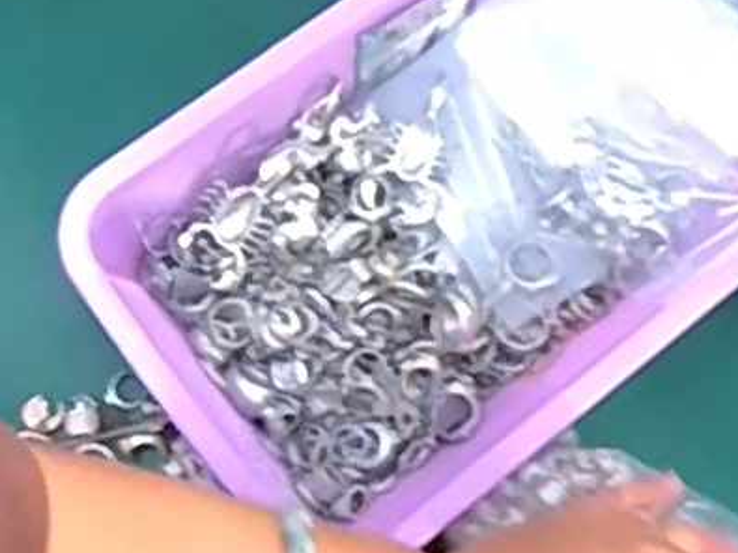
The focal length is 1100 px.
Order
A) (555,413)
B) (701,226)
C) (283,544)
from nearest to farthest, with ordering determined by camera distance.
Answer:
(283,544) < (555,413) < (701,226)

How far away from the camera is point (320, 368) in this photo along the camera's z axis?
55.1 centimetres

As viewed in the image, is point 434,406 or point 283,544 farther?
point 434,406

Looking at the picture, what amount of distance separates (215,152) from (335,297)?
94mm

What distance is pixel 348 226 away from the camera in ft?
1.82

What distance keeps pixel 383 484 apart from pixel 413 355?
6.4 cm

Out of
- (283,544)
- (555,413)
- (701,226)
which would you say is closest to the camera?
(283,544)

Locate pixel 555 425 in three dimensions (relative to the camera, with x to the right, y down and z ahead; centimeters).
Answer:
(8.3, 6.6, 49.5)

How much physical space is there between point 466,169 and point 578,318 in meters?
0.10

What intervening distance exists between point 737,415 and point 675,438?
0.05 metres

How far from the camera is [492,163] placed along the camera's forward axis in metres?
0.56

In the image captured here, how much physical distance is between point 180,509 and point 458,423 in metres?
0.22

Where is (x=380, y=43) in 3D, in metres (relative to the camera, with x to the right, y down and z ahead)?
(0.005, -0.118, 0.562)

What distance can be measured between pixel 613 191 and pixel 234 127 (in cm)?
18.8

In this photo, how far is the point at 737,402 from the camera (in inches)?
31.48

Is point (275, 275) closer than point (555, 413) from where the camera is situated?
No

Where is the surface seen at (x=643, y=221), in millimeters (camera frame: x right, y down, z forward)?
(133, -27, 543)

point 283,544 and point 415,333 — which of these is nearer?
point 283,544

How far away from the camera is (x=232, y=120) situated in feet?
1.74

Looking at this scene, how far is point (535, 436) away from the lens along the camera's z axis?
49.3 cm

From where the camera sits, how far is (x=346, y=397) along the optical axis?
0.56 meters

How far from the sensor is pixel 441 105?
0.56 meters

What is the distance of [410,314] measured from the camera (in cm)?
55.9
